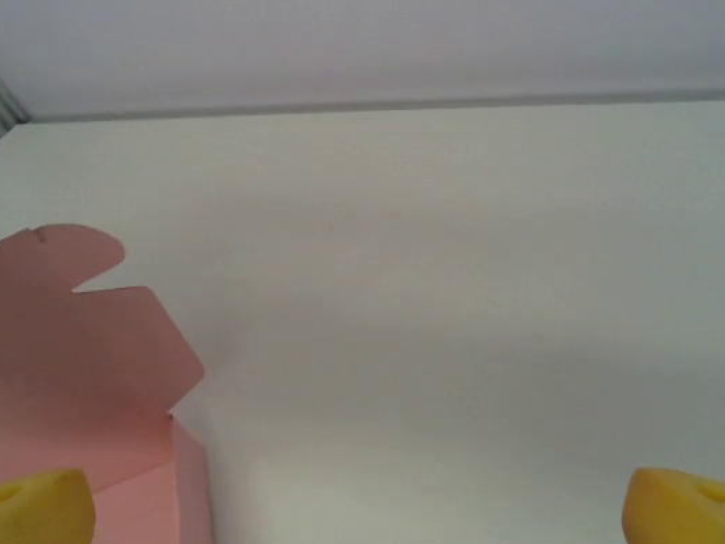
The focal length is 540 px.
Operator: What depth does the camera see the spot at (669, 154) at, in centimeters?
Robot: Roughly 42.1 cm from the viewpoint.
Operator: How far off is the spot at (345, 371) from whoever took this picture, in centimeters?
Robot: Approximately 37.0 cm.
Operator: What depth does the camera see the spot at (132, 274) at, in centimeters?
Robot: Its depth is about 50.0 cm.
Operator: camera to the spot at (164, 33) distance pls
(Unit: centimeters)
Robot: Around 64.1 cm.
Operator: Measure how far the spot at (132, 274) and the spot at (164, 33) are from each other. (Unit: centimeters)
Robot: Looks like 31.9 cm.
